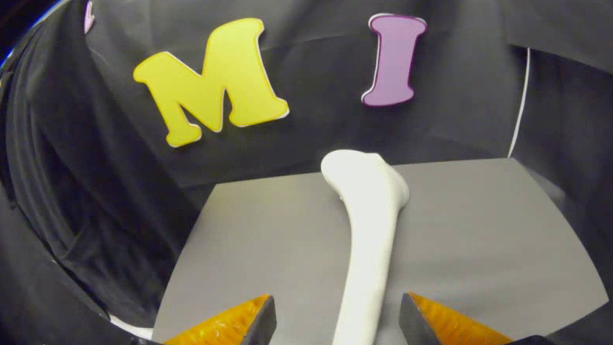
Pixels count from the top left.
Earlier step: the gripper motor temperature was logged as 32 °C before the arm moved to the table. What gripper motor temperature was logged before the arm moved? 32 °C
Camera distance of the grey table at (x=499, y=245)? ~20.3 centimeters
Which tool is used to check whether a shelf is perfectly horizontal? A spirit level
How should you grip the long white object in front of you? Close your fingers around its narrow shaft below the wider head, gently enough not to let it twist.
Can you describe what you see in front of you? A long white object with a wider, rounded head lies on a flat grey surface between your two gripper fingers, which have orange parts. Behind it hangs dark cloth with a yellow letter M and a purple letter I on it.
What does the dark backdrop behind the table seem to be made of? It seems to be made of black fabric, as it hangs in folds and wrinkles.
